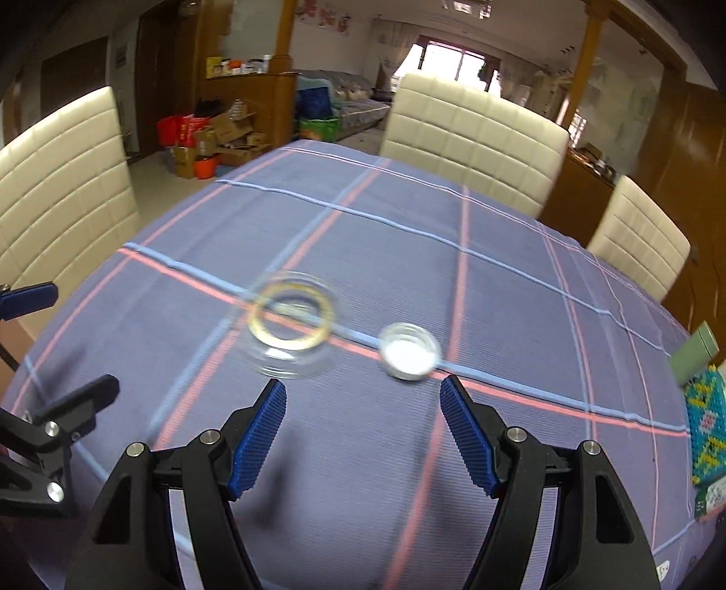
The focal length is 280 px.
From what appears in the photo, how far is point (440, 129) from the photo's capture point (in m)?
0.48

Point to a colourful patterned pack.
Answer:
(706, 431)

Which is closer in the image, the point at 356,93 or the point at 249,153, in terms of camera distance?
the point at 249,153

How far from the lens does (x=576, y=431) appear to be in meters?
0.16

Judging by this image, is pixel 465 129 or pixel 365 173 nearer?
pixel 365 173

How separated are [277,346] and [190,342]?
63 millimetres

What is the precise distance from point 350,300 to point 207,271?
4.86 inches

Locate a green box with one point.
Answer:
(692,352)

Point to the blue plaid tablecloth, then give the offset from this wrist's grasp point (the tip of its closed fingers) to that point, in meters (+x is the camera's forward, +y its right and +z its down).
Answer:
[499, 300], offset (0.119, 0.132, -0.045)

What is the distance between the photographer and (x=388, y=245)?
0.887 ft

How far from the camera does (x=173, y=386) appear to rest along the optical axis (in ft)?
0.46

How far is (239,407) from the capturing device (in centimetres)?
14.3

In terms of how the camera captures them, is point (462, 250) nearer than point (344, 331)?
No

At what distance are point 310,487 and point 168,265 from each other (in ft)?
0.70

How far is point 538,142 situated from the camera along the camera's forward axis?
42.3 cm

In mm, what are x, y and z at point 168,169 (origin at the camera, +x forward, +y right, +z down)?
(1946, -1867, -1337)

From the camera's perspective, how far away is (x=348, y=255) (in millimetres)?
249

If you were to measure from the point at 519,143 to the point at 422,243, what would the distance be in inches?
16.47

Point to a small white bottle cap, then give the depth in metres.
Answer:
(409, 351), 0.182 metres

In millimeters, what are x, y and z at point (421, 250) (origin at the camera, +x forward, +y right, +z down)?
(275, 60, -59)

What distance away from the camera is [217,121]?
1547 millimetres
